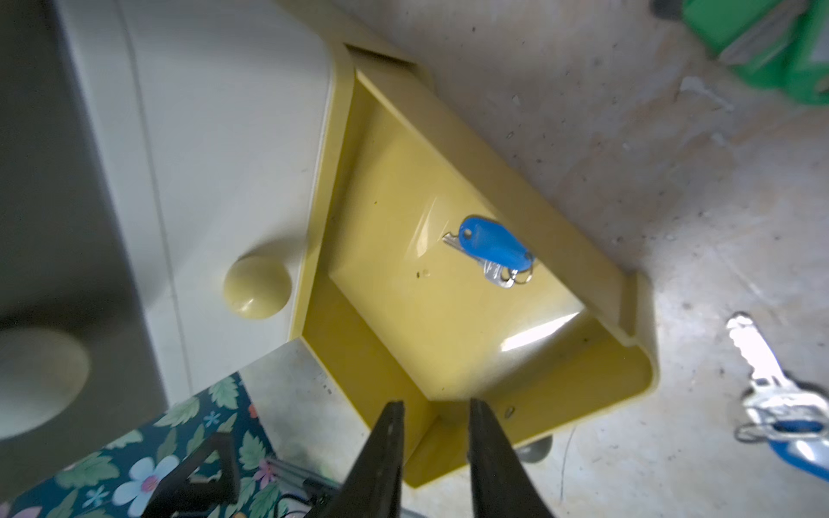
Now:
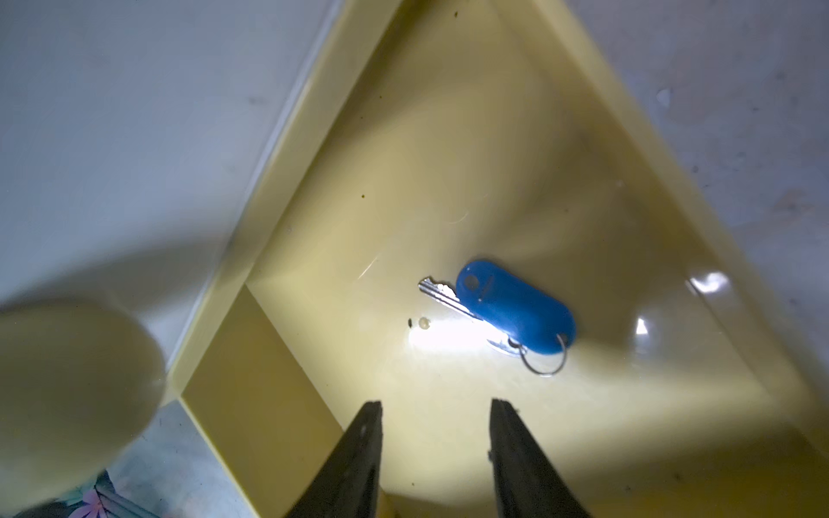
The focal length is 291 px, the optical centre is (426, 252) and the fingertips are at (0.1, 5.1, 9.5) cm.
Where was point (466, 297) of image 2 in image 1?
[465, 245]
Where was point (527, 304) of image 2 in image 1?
[502, 240]
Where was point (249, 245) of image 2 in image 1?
[312, 235]
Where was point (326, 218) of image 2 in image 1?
[361, 221]
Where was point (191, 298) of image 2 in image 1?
[297, 261]
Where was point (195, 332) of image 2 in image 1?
[301, 286]
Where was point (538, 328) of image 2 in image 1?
[512, 253]
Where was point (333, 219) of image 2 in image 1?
[365, 221]
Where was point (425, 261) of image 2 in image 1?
[425, 233]
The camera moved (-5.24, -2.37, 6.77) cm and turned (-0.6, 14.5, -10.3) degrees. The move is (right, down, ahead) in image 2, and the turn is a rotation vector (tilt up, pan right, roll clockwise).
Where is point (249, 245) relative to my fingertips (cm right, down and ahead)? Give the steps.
Match in image 1: (312, 235)
Lens distortion: small
With the camera's turn undone = (312, 235) rotated by (0.6, -14.5, 10.3) degrees = (222, 199)
Disparity in y = 199 - 245 = -46 px
Pixels from centre = 199 - 252 = -53 px
Depth = (focal length × move down - pixels from centre × move ahead) / disparity = (291 × (-2.37) - (-53) × 6.77) / (-46) = (-689.67 - (-358.81)) / (-46) = -330.86 / (-46) = 7.2 cm
Right of the camera = (x - centre x) × depth / focal length = (249 - 426) × 7.2 / 291 = -4.4 cm
Down from the camera = (y - centre y) × depth / focal length = (245 - 252) × 7.2 / 291 = -0.2 cm
Offset = (right, down, depth) - fingertips = (-4.4, -0.2, 7.2) - (0.1, 5.1, 9.5) = (-4.5, -5.3, -2.3) cm
Between the fingers? no
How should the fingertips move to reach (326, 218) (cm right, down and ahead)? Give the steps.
Match in image 1: (361, 221)
Lens distortion: small
With the camera's turn undone = (361, 221) rotated by (0.6, -14.5, 10.3) degrees = (285, 196)
Disparity in x = 285 - 326 = -41 px
Pixels from centre = 285 - 426 = -141 px
Depth = (focal length × move right - pixels from centre × move ahead) / disparity = (291 × (-5.24) - (-141) × 6.77) / (-41) = (-1524.84 - (-954.57)) / (-41) = -570.27 / (-41) = 13.9 cm
Right of the camera = (x - centre x) × depth / focal length = (326 - 426) × 13.9 / 291 = -4.8 cm
Down from the camera = (y - centre y) × depth / focal length = (218 - 252) × 13.9 / 291 = -1.6 cm
Offset = (right, down, depth) - fingertips = (-4.8, -1.6, 13.9) - (0.1, 5.1, 9.5) = (-4.9, -6.7, 4.4) cm
Between the fingers? no
